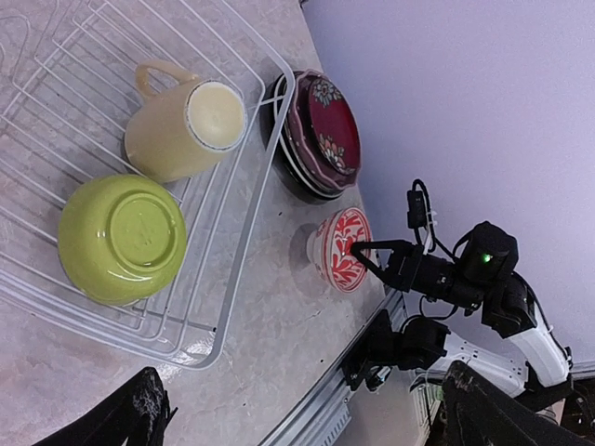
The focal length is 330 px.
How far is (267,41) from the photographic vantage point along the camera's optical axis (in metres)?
0.499

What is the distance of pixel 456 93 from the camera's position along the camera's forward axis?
56.9 cm

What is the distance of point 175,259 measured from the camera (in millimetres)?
246

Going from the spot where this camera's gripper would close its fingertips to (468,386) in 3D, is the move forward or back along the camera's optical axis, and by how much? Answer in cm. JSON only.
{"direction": "back", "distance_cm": 1.7}

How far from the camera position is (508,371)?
0.454 m

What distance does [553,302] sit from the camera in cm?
55.4

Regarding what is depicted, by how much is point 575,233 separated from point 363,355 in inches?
19.61

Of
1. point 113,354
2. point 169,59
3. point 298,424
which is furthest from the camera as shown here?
point 298,424

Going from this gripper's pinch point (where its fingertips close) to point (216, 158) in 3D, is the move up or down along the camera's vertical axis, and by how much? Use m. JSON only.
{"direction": "up", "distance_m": 0.100}

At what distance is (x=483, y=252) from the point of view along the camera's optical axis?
372mm

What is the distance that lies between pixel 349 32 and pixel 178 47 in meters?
0.451

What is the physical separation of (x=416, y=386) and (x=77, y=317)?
0.834 meters

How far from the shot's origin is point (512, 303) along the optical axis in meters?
0.372

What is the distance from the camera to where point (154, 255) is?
0.228 metres

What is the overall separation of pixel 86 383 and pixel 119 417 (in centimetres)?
22.5

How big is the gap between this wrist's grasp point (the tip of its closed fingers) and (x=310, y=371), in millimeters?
406

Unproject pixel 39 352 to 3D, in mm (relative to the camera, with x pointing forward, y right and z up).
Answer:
(195, -211, -105)

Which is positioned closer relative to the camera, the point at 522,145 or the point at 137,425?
the point at 137,425

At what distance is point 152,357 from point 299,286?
245 mm

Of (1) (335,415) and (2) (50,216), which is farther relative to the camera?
(1) (335,415)

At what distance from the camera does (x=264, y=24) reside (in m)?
0.500

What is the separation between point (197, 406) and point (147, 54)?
39.6 cm

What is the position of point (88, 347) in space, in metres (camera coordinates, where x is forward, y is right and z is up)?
(0.231, -0.182, -0.108)

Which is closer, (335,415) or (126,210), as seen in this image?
(126,210)

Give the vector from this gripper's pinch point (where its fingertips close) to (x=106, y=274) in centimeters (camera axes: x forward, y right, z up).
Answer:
(10.6, -13.5, 1.5)

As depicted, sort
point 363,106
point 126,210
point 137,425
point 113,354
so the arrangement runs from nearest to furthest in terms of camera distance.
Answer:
point 137,425 < point 126,210 < point 113,354 < point 363,106

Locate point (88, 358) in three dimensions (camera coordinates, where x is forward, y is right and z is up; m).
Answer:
(0.229, -0.182, -0.117)
